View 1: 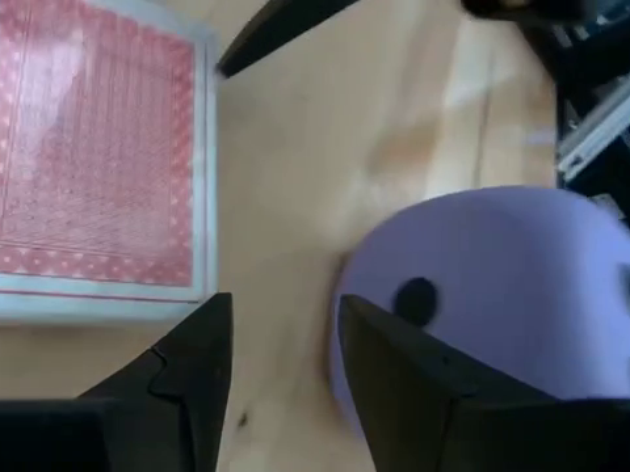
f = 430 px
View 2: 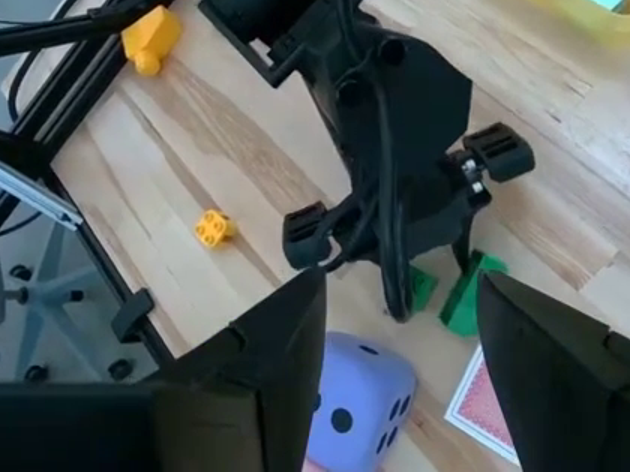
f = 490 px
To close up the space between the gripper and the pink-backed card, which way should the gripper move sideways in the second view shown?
right

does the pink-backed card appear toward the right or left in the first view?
left

